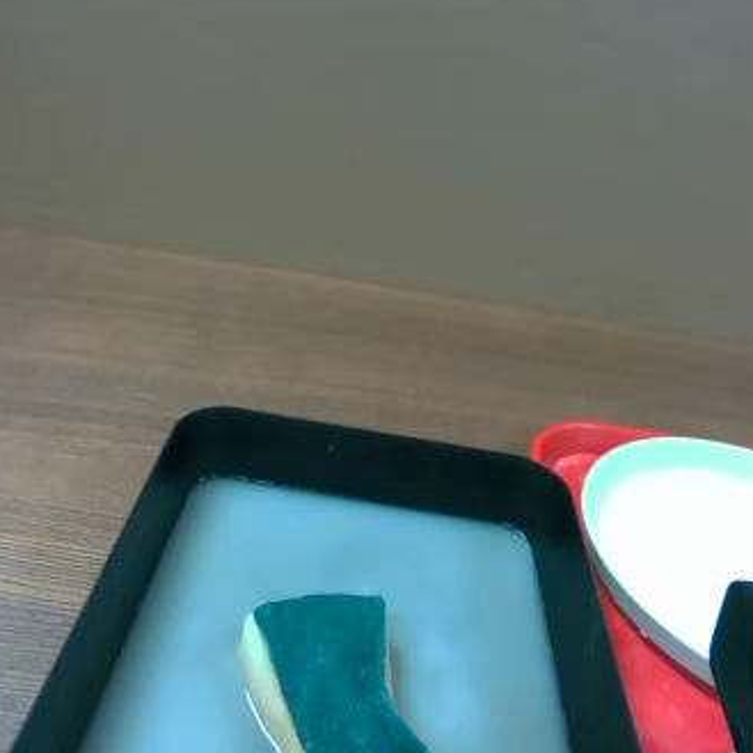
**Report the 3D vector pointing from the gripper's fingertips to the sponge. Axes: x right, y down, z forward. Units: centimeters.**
(-1.0, 6.7, 16.7)

